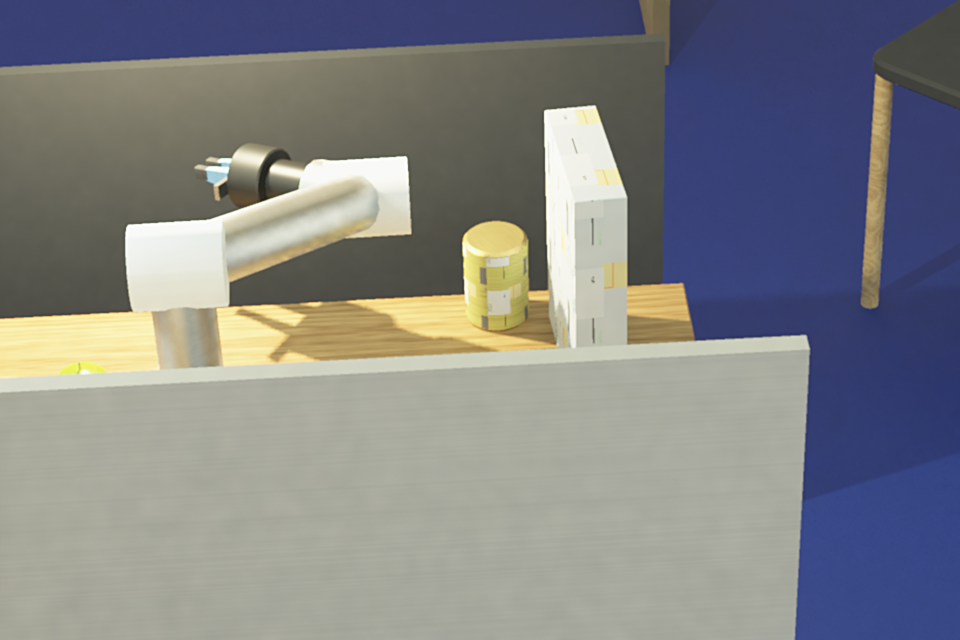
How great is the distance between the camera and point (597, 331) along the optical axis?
2767mm

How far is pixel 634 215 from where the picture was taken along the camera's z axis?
3.358m

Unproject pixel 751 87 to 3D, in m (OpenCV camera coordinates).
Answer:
(0.509, -0.436, 4.762)

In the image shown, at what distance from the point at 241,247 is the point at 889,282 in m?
1.895

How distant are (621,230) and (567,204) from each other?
2.66 inches

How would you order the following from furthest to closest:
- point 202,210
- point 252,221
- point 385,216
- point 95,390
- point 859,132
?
1. point 859,132
2. point 202,210
3. point 385,216
4. point 252,221
5. point 95,390

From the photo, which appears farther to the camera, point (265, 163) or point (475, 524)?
point (265, 163)

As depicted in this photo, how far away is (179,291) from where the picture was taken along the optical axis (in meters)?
2.486

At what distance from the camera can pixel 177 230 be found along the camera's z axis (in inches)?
98.27

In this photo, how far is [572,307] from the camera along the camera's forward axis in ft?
9.080

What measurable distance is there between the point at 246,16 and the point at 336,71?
6.195ft

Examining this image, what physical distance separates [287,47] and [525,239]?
2.109 metres

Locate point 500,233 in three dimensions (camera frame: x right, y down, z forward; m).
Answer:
(0.024, -0.100, 2.937)

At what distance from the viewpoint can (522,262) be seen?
2927mm

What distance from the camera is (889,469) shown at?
12.504 ft

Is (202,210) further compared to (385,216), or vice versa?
(202,210)

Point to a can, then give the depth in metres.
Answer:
[496, 276], 2.918 metres

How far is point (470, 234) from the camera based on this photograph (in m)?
2.937
